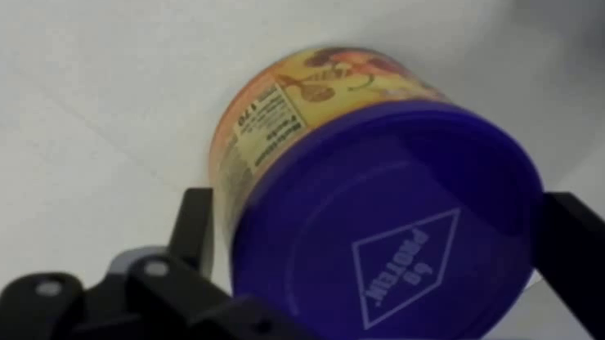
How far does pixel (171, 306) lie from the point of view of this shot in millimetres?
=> I'd estimate 102 mm.
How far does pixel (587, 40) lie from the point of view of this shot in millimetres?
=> I'd estimate 222 mm.
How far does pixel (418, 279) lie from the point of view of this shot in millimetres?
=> I'd estimate 162 mm.
